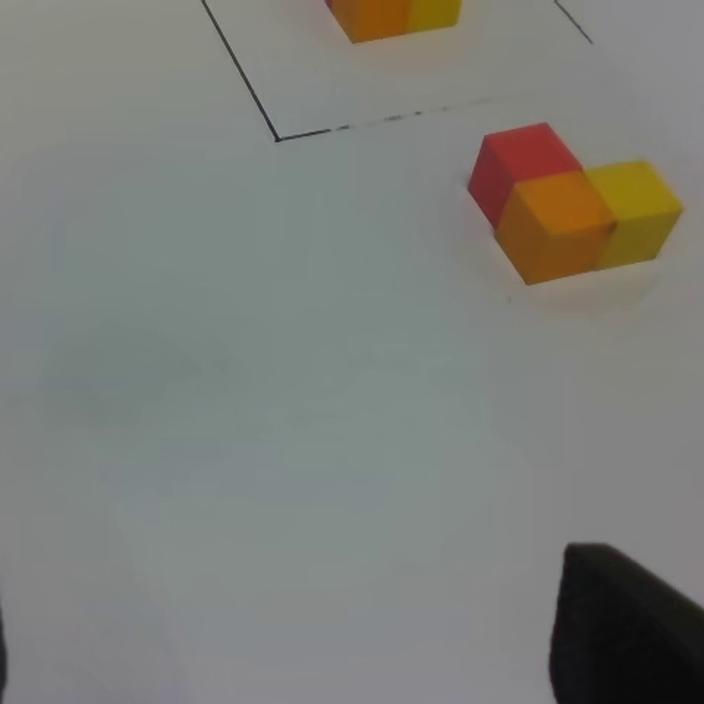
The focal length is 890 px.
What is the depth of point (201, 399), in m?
0.42
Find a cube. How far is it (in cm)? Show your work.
Pixel: (555, 228)
Endpoints: (497, 240), (612, 213)
Apparent size = sqrt((612 - 497)^2 + (240 - 213)^2) = 118 px
Real size: about 6.0 cm
Distance = focal length * real size / apparent size = 890 * 6.0 / 118 = 45.3 cm
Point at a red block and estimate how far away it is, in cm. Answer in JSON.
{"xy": [525, 153], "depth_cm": 47.9}
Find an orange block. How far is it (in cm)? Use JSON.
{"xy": [382, 25], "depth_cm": 59.4}
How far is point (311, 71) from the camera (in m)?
0.58
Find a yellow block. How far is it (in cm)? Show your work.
Pixel: (646, 209)
Endpoints: (632, 162), (641, 259)
Apparent size = sqrt((641 - 632)^2 + (259 - 162)^2) = 97 px
Real size: about 5.1 cm
Distance = focal length * real size / apparent size = 890 * 5.1 / 97 = 46.8 cm
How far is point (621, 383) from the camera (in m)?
0.43
